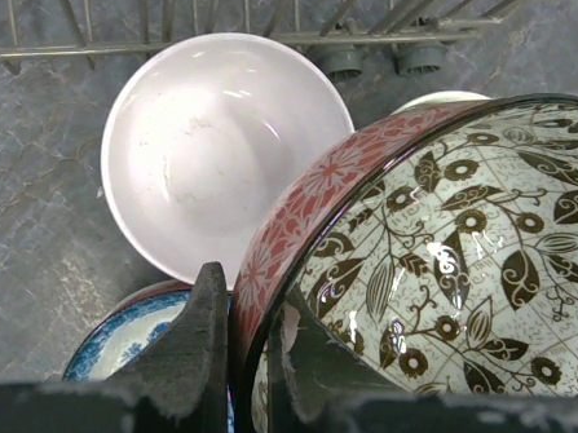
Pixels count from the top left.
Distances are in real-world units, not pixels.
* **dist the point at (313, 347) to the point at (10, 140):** 290 millimetres
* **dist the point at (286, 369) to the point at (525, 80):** 366 millimetres
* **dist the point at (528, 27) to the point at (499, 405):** 412 millimetres
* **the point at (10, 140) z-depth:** 319 millimetres
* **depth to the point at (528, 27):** 390 millimetres
